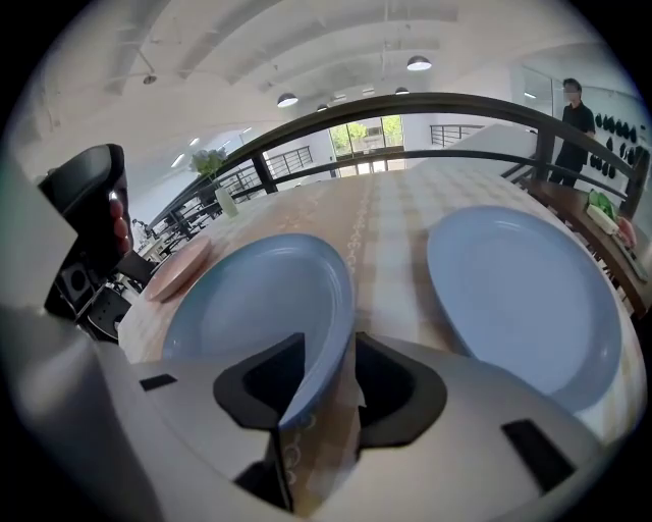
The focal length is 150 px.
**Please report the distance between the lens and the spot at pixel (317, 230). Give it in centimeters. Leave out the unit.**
28.2

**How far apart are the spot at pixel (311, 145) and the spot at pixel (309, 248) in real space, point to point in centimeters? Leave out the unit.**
838.5

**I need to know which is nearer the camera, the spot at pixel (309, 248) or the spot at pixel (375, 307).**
spot at pixel (375, 307)

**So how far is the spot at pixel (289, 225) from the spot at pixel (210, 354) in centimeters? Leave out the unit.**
27.7

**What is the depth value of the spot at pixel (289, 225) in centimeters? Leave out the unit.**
33.4

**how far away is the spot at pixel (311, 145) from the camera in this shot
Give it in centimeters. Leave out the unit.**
646.2

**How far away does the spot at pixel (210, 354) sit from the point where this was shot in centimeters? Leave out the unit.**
12.5

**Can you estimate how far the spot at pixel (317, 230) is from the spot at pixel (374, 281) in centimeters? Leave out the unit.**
15.8

